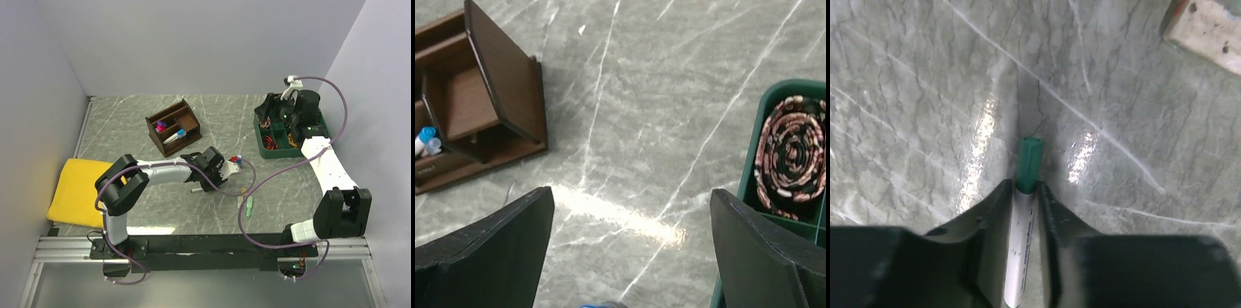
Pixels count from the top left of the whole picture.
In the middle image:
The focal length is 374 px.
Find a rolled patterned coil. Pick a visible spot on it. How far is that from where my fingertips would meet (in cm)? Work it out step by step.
Where the fingertips would meet: pixel (629, 196), depth ≈ 14.9 cm
Rolled patterned coil: pixel (797, 148), depth ≈ 34.8 cm
Forward = object depth - fingertip depth = 34.8 - 14.9 = 19.9 cm
Right of the fingertips ≈ 15.0 cm
Down from the fingertips ≈ -2.1 cm
Total distance = √(forward² + right² + down²) = √(19.9² + 15.0² + (-2.1)²) = 25.0 cm
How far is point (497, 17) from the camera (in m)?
0.58
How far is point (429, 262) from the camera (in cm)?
7.3
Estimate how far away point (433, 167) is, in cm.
46.0
